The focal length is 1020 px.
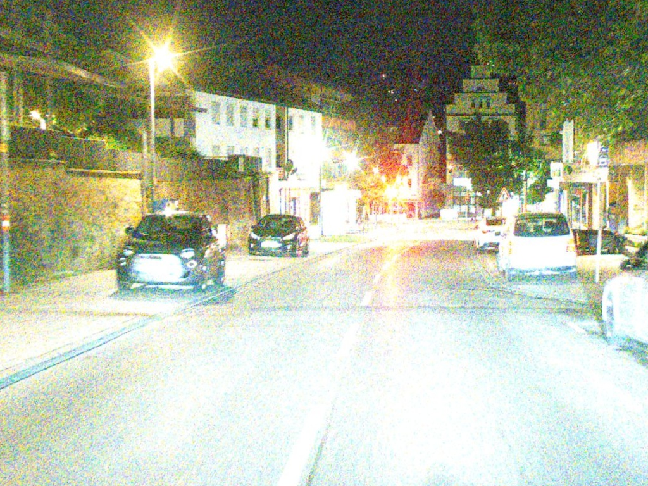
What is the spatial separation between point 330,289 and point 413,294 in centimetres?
207

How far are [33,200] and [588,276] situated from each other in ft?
42.3

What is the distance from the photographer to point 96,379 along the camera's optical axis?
10208 mm

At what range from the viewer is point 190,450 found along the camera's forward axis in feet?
22.7

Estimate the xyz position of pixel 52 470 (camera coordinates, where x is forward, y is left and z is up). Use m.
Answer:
(6.53, 1.65, -1.33)

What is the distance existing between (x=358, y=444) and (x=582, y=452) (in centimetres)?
150

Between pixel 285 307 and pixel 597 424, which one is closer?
pixel 597 424

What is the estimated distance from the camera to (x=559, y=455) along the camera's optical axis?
256 inches

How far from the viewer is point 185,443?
7.12 metres

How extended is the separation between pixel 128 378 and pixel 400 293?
10228 mm

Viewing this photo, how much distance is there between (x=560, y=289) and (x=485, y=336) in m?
8.64

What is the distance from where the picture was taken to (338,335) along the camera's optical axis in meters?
13.3

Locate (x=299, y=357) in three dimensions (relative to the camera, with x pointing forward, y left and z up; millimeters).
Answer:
(11193, 265, -1178)

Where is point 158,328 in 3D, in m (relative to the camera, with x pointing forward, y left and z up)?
(14.58, 2.29, -1.12)

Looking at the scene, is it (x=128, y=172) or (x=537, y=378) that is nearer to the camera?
(x=537, y=378)

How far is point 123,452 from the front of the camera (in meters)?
6.90

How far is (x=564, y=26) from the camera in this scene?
21.4 metres

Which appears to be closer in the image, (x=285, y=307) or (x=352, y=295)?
(x=285, y=307)

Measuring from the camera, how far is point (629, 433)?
7179 mm

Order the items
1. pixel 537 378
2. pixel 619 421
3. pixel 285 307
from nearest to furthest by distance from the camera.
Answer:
pixel 619 421 → pixel 537 378 → pixel 285 307

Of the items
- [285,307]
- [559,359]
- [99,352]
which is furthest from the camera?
[285,307]

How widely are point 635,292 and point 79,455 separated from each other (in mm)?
6631

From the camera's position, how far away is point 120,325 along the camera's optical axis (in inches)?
555
